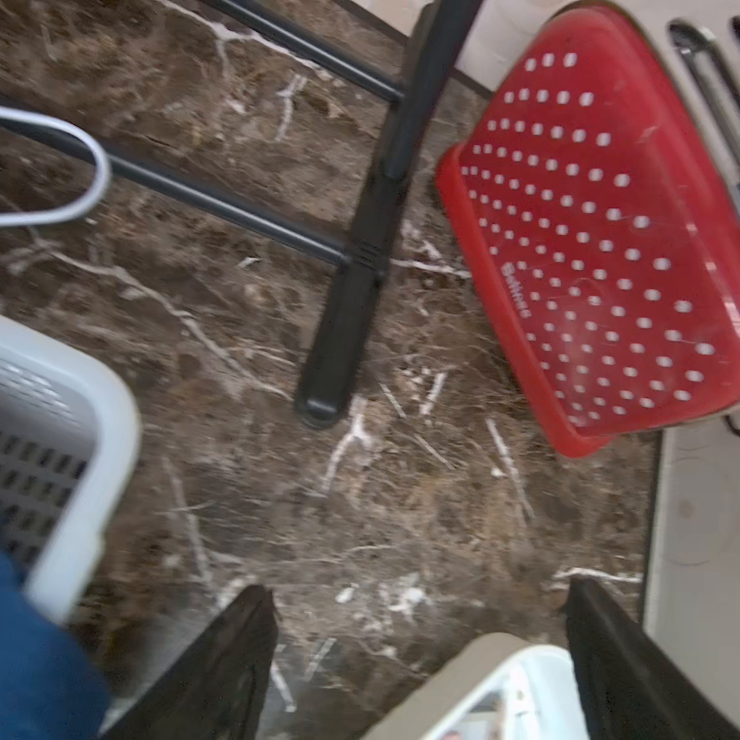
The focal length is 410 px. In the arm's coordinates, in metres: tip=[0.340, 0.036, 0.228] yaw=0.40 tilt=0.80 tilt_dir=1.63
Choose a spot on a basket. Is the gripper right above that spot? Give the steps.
Basket: pixel (9, 414)
Going straight down, the gripper lands at: (322, 529)
Error right in the image: about -0.186 m
Error up in the image: about 0.063 m
Image right, in the arm's axes = (cos(yaw), sin(yaw)) = (cos(0.40), sin(0.40)) = (0.921, 0.389)
Image up, in the arm's axes = (-sin(yaw), cos(yaw)) = (-0.389, 0.921)
Move = error right * image right + error up * image up = -0.186 * (0.921, 0.389) + 0.063 * (-0.389, 0.921) = (-0.196, -0.014) m
New position = tip + move = (0.340, 0.036) + (-0.196, -0.014) = (0.144, 0.022) m
Length of the move = sqrt((-0.196)^2 + (-0.014)^2) = 0.196 m
Lined up (within 0.02 m)? 0.196 >= 0.02, so no
